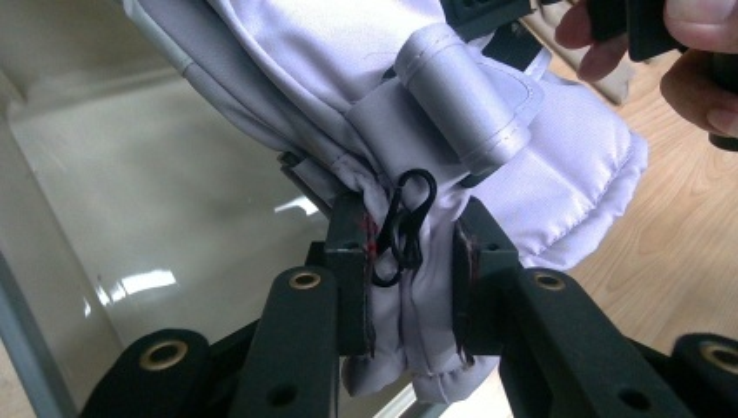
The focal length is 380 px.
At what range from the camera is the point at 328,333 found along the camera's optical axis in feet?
0.190

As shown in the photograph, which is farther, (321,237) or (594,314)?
(321,237)

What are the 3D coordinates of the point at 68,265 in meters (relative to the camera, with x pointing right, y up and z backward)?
(-0.145, -0.027, -0.181)

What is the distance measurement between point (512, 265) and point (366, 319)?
32 millimetres

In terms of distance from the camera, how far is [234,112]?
0.105m

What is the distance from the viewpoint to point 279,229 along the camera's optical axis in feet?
0.757

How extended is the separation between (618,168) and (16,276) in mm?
237

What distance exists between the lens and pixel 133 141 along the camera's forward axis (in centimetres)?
22.4

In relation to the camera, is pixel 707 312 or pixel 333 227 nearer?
pixel 333 227

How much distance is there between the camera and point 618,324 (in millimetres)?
273

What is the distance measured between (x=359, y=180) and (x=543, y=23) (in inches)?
17.29

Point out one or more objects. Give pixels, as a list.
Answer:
- clear bin (131, 262)

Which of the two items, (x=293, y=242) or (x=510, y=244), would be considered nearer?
(x=510, y=244)

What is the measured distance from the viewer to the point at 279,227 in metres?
0.231

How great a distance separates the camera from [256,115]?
10.2 cm

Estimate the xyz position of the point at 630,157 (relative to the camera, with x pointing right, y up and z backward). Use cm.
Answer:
(8.0, 1.6, -11.5)

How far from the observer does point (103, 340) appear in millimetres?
173

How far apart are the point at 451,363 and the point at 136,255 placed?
6.90 inches
